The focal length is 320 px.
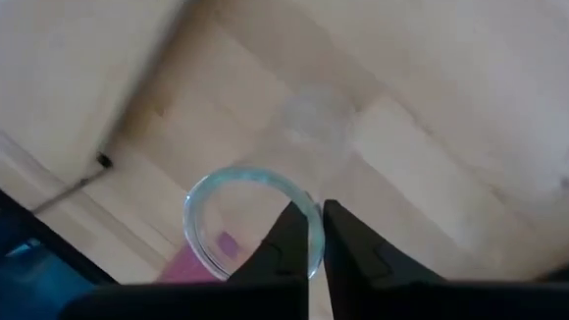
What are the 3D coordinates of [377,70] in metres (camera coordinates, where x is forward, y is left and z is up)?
(0.216, -0.063, 0.061)

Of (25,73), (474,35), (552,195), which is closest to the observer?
(474,35)

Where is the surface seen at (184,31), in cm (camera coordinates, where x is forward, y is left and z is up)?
(24.5, 7.7, 9.9)

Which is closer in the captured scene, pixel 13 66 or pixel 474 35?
pixel 474 35

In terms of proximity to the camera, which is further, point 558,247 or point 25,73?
point 25,73

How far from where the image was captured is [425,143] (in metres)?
0.226

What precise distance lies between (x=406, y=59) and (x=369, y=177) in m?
0.090

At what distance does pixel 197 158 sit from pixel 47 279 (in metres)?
0.284

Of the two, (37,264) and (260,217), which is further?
(37,264)

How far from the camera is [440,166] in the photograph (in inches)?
9.00

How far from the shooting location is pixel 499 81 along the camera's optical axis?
198mm

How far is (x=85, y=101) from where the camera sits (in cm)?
24.3

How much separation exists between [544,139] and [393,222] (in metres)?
0.115

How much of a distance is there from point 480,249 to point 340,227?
0.221m

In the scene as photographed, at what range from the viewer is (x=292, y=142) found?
255 mm

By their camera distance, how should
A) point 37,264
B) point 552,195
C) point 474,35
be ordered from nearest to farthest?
point 474,35, point 552,195, point 37,264

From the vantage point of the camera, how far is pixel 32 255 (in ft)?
1.266

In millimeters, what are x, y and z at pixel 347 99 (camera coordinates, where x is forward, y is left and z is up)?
(229, -45, 43)

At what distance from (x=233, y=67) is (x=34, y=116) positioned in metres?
0.177

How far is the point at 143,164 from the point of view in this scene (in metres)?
0.312

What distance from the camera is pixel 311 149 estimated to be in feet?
0.829

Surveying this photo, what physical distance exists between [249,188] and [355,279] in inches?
8.86

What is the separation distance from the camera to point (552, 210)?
0.218 m
